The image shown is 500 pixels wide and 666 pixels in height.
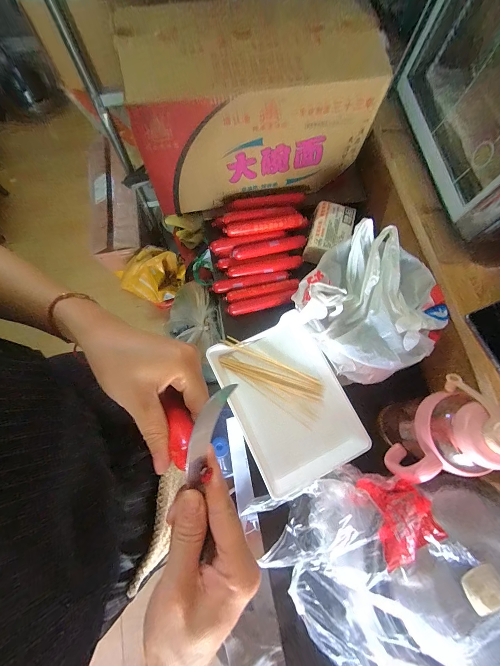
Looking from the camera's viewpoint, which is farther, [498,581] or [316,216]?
[316,216]

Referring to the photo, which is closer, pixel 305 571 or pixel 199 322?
pixel 305 571

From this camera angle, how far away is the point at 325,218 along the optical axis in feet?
1.945

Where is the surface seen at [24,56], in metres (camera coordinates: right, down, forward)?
(-1.372, -1.685, 1.658)

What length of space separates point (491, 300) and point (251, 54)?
549mm

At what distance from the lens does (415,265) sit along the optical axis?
0.507 metres

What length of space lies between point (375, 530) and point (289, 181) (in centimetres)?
64.5

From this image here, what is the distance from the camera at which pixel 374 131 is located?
568 mm

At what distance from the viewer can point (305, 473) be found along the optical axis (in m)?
0.499

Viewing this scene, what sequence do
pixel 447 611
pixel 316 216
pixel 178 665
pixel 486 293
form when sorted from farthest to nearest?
pixel 316 216
pixel 486 293
pixel 447 611
pixel 178 665

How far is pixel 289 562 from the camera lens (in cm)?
45.6

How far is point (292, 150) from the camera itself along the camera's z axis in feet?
1.731

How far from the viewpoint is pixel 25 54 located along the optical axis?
1.637 meters

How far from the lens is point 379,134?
0.562 meters

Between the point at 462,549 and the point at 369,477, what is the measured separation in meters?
0.126

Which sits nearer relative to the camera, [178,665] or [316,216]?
[178,665]

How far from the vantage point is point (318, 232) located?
1.923 ft

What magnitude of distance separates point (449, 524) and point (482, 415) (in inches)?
6.32

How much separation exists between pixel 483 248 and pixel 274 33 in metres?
0.500

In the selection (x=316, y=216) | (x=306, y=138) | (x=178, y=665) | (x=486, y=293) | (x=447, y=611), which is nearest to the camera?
(x=178, y=665)

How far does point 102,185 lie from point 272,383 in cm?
121.8

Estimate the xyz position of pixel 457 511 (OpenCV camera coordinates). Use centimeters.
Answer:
(28.5, 24.4, 37.3)

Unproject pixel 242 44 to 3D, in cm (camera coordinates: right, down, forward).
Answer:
(-1.1, -44.1, 41.7)
